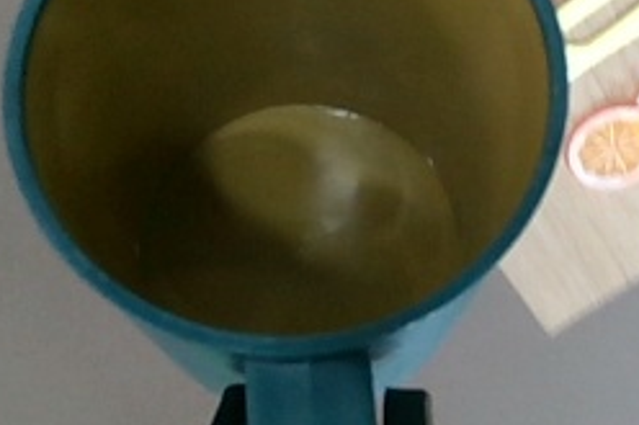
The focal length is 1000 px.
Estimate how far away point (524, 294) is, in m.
0.645
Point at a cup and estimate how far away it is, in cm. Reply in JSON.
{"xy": [289, 75], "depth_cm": 21.4}
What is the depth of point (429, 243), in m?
0.213
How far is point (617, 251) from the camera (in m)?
0.644
